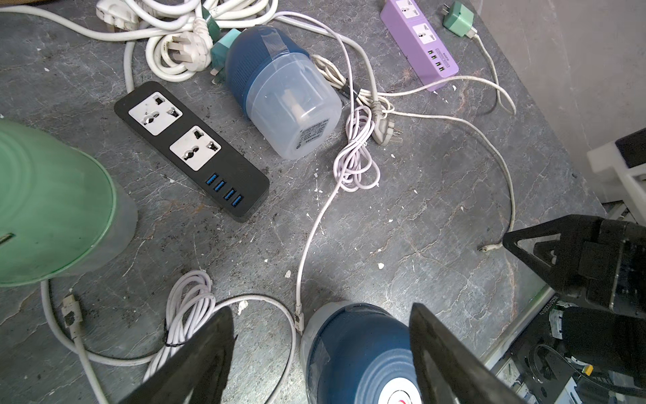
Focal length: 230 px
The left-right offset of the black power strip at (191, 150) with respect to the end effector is 127 millimeters left.
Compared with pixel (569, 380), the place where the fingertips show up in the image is higher.
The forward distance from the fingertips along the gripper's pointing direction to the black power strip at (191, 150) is 152 millimeters.
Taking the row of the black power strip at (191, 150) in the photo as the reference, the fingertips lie below it.
